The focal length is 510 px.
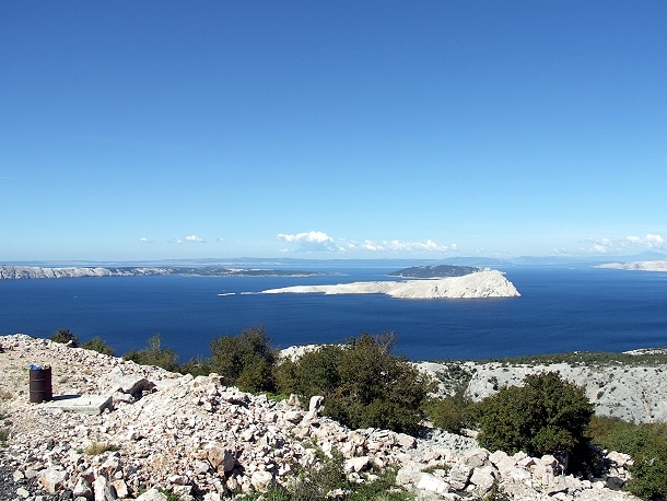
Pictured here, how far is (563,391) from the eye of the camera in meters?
17.9

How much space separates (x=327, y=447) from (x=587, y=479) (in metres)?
8.86

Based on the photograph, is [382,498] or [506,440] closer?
[382,498]

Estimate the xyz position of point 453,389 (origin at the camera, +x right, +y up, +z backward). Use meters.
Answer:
(11.39, -13.31, -47.97)

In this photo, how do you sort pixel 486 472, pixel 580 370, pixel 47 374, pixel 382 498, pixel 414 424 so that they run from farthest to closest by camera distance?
pixel 580 370, pixel 414 424, pixel 47 374, pixel 486 472, pixel 382 498

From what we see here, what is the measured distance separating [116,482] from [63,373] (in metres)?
11.1

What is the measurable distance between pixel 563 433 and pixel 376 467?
24.2 ft

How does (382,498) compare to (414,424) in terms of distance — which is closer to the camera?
(382,498)

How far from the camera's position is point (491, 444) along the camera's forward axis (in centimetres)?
1757

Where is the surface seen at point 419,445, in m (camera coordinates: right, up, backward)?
(2.68, -6.10, -15.71)

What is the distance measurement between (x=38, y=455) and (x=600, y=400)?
1677 inches

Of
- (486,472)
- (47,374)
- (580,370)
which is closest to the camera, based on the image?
(486,472)

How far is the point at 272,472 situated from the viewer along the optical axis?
1183 centimetres

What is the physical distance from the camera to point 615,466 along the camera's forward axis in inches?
676

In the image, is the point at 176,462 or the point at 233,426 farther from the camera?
the point at 233,426

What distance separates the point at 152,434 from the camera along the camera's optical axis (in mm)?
12359

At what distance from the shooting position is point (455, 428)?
22279mm

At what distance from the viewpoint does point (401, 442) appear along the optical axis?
1543 cm

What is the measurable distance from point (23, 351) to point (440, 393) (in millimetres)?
34779

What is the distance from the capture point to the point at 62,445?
476 inches

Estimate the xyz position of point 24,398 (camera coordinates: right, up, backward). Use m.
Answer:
(-9.81, -4.73, -16.01)

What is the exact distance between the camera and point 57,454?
1150cm

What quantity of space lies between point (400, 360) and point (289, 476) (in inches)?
523
